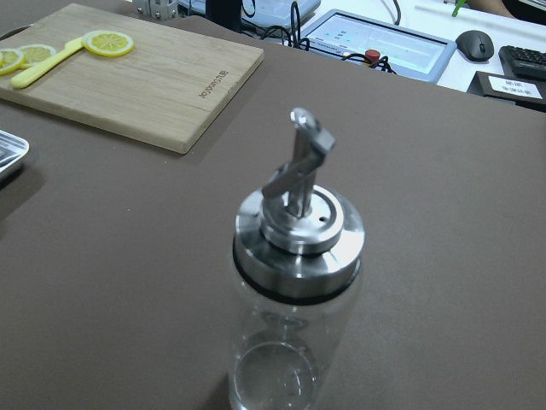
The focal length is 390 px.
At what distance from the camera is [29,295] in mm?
301

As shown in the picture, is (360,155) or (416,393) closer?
(416,393)

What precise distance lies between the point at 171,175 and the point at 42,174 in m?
0.125

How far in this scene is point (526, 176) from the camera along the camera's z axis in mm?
446

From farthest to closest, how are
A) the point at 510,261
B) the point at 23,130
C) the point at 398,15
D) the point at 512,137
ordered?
the point at 398,15, the point at 512,137, the point at 23,130, the point at 510,261

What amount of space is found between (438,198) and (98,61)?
45.0cm

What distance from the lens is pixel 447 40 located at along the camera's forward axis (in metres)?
0.844

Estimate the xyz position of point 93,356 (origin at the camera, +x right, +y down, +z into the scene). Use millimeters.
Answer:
(-126, 106, 274)

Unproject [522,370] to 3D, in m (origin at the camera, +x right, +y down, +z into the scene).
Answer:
(0.184, 0.123, 0.290)

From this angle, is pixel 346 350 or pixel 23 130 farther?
pixel 23 130

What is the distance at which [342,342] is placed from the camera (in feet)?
0.967

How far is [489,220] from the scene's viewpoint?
0.393m

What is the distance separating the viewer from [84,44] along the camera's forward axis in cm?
52.3

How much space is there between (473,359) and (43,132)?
18.43 inches

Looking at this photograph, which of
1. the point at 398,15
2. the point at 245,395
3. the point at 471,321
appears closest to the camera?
the point at 245,395

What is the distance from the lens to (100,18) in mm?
600

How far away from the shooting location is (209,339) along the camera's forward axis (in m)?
0.289

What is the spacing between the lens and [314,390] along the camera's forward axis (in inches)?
9.00

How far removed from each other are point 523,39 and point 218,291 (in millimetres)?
1046

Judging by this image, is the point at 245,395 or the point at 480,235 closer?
the point at 245,395

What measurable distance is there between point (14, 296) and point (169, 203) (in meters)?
0.143

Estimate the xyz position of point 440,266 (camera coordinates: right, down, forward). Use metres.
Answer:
(0.148, 0.055, 0.350)

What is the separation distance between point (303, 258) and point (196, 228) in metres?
0.230
